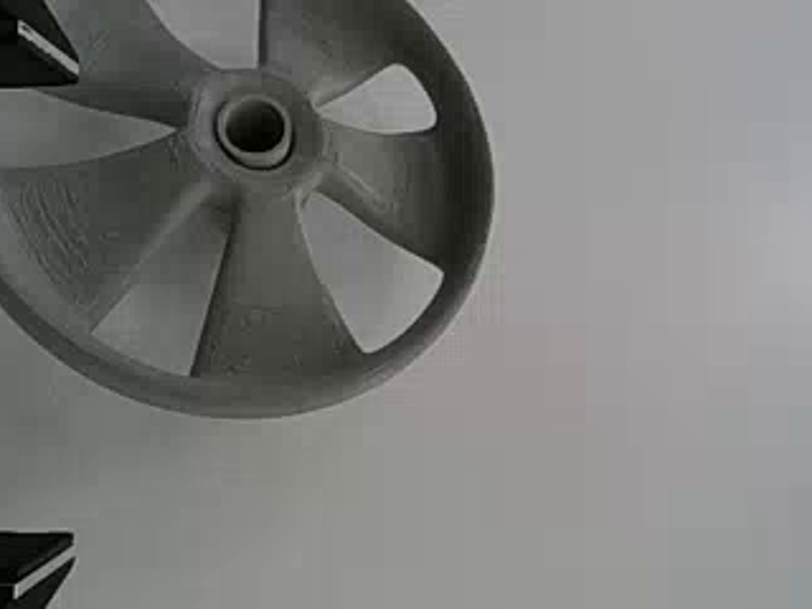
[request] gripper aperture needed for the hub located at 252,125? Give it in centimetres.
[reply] about 3.6 cm
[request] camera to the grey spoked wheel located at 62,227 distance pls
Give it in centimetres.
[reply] about 26.0 cm
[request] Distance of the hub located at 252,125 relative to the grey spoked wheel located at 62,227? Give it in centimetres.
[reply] about 10.8 cm
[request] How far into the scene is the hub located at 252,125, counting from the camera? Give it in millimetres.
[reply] about 292 mm
